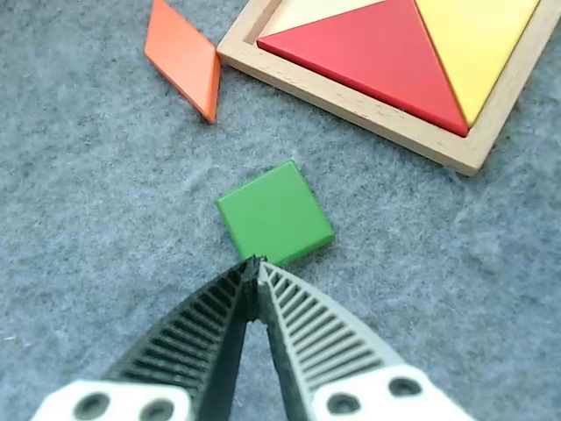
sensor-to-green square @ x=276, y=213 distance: 15.1 cm
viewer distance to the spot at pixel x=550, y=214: 14.3 cm
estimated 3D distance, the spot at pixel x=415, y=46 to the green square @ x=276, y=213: 8.7 cm
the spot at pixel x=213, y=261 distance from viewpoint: 16.0 cm
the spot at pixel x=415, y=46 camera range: 16.0 cm
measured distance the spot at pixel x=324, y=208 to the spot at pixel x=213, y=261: 5.0 cm
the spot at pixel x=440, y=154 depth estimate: 14.9 cm
